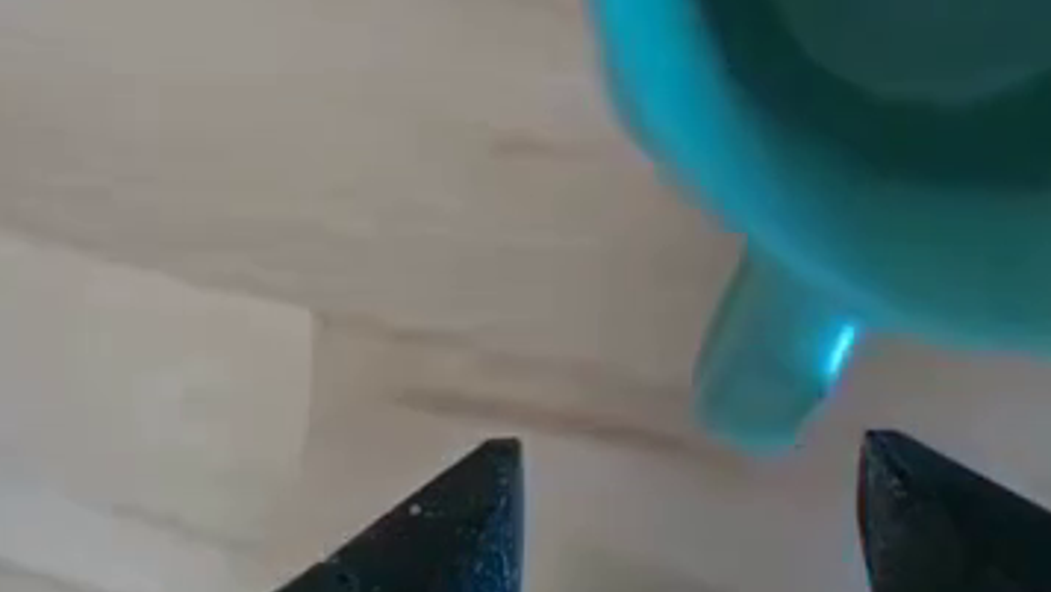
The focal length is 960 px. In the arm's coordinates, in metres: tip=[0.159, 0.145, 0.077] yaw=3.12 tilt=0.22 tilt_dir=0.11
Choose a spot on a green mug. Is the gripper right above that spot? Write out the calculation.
Green mug: pixel (1049, 54)
Spot straight below the gripper: (758, 244)
Offset right in the image ≈ 0.049 m
Offset up in the image ≈ 0.039 m
Image right, in the arm's axes = (cos(yaw), sin(yaw)) = (cos(3.12), sin(3.12)) = (-1.000, 0.022)
Image up, in the arm's axes = (-sin(yaw), cos(yaw)) = (-0.022, -1.000)
Move = offset right · image right + offset up · image up = 0.049 · (-1.000, 0.022) + 0.039 · (-0.022, -1.000) = (-0.050, -0.038) m
New position = tip + move = (0.159, 0.145) + (-0.050, -0.038) = (0.109, 0.107) m
Distance to move = √((-0.050)² + (-0.038)²) = 0.063 m
Lined up (within 0.02 m)? 0.063 ≥ 0.02, so no
